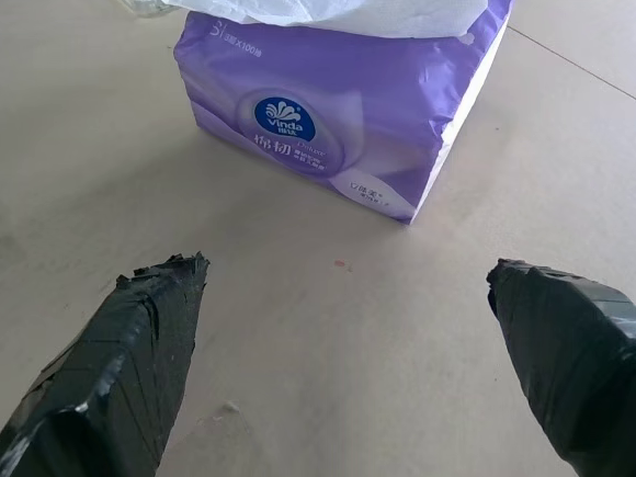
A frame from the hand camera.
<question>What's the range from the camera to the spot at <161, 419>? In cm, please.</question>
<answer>7.3 cm from the camera.</answer>
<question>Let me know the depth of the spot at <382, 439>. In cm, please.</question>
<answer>I'd say 14.3 cm.</answer>
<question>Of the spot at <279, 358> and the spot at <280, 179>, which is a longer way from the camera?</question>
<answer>That's the spot at <280, 179>.</answer>
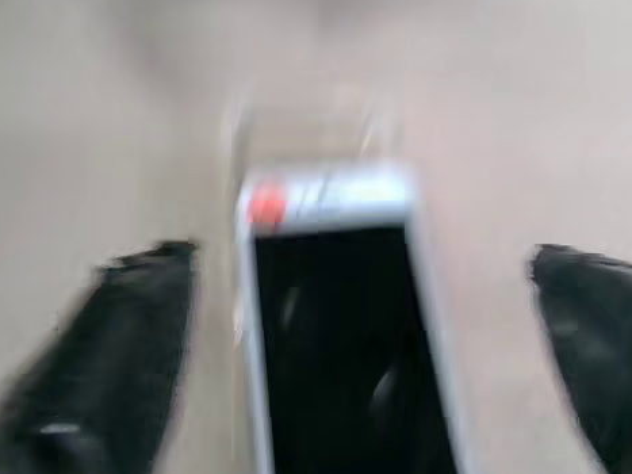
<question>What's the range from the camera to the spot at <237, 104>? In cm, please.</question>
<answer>20.0 cm from the camera.</answer>
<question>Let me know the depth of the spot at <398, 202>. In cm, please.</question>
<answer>I'd say 18.7 cm.</answer>
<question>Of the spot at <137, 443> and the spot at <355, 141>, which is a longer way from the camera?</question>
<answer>That's the spot at <355, 141>.</answer>
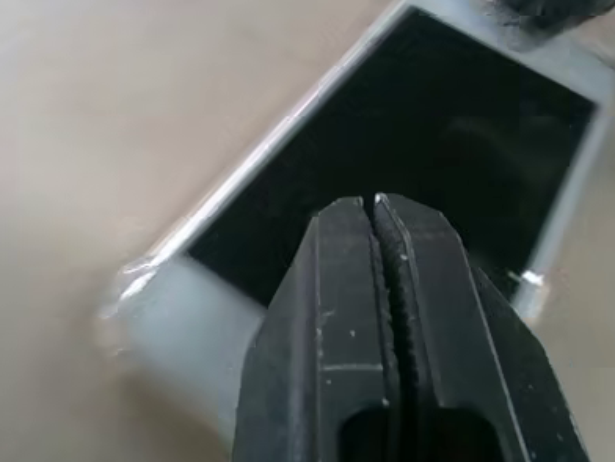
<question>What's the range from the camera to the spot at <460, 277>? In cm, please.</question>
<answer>6.9 cm from the camera.</answer>
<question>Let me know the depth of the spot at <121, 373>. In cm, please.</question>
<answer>I'd say 10.2 cm.</answer>
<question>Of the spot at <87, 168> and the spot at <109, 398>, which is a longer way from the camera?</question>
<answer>That's the spot at <87, 168>.</answer>
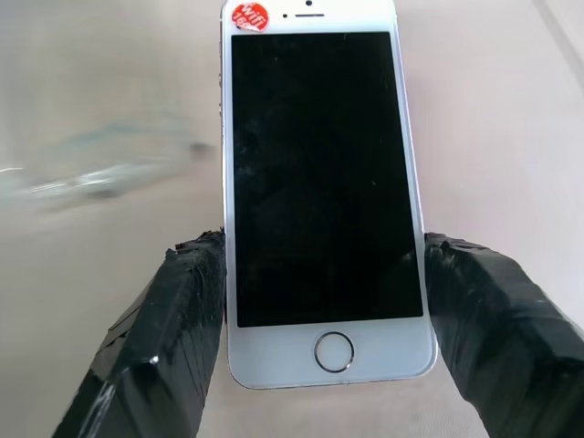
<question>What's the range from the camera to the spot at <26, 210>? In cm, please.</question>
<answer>12.7 cm from the camera.</answer>
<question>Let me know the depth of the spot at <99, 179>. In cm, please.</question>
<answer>I'd say 13.2 cm.</answer>
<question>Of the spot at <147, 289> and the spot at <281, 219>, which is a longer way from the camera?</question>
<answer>That's the spot at <281, 219>.</answer>
